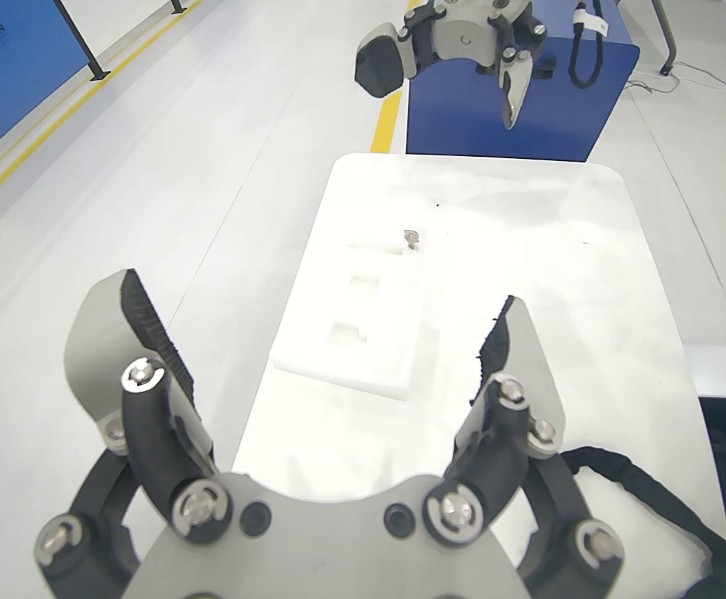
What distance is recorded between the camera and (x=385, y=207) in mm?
676

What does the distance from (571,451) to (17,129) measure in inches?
137.74

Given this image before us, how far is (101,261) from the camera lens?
142.0 centimetres

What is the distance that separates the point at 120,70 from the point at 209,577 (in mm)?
3822

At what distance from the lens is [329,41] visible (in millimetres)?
2436

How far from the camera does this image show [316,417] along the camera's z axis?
466mm

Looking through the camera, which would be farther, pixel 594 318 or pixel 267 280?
pixel 267 280

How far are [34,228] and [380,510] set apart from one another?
2.366m

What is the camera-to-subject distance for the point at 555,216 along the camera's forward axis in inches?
25.40

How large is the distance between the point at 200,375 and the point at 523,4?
1.223 meters

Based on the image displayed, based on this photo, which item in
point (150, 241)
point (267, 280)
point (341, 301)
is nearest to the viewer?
point (341, 301)

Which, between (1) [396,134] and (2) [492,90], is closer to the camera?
(2) [492,90]

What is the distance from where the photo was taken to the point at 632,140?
1.678 m

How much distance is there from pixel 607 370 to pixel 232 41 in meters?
3.456

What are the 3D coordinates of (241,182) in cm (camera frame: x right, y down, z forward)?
(-61.9, -59.9, 164.5)

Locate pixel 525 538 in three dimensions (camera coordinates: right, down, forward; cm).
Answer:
(18.2, 26.7, 39.0)

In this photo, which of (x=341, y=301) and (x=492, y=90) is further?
(x=492, y=90)

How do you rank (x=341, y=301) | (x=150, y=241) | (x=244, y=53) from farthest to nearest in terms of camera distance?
(x=244, y=53)
(x=150, y=241)
(x=341, y=301)

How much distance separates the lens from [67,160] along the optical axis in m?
1.883

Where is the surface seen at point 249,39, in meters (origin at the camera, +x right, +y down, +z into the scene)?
(-0.947, -2.193, 2.595)

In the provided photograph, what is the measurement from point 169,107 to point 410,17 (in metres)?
2.560

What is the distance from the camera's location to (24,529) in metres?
0.882

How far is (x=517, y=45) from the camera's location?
0.248 meters
